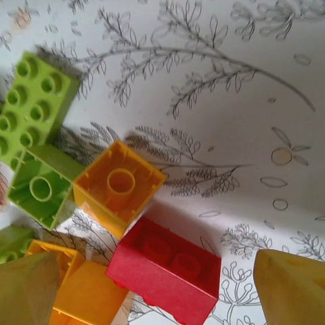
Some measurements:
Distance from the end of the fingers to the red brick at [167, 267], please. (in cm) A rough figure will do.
The fingertips are 2 cm from the red brick at [167, 267].

